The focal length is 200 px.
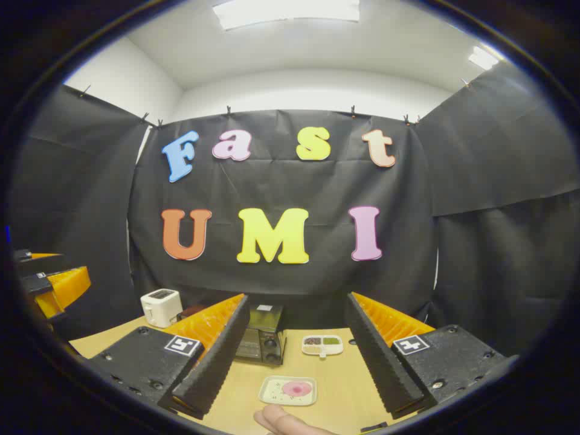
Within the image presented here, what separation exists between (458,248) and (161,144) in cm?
173.6

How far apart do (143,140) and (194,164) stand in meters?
0.44

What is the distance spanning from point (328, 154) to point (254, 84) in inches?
43.53

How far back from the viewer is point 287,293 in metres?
0.86

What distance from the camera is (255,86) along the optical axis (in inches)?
50.32

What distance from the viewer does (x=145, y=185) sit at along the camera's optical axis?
34.17 inches

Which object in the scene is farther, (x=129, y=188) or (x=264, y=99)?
(x=264, y=99)

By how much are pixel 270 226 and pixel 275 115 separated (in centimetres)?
74.3

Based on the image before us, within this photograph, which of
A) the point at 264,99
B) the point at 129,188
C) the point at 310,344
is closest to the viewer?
the point at 310,344

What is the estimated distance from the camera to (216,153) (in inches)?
38.48

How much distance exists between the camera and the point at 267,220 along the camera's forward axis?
937mm

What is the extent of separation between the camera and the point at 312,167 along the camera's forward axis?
0.95 metres

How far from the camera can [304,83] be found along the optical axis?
4.101 feet

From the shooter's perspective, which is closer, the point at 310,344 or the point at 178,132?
the point at 310,344

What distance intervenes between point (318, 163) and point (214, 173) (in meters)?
0.55

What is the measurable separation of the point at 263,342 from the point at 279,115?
1.23m

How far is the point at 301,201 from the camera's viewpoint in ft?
3.09

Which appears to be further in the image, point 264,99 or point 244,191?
point 264,99

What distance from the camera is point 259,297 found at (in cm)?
87.0

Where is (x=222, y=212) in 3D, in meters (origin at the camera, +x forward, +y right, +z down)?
(0.949, -0.341, -0.030)

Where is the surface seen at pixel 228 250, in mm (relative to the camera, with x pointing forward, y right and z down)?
(923, -305, 184)

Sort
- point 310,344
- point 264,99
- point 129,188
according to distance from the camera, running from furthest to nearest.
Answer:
point 264,99
point 129,188
point 310,344

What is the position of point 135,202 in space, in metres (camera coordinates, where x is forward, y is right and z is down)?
(0.835, -0.867, -0.100)
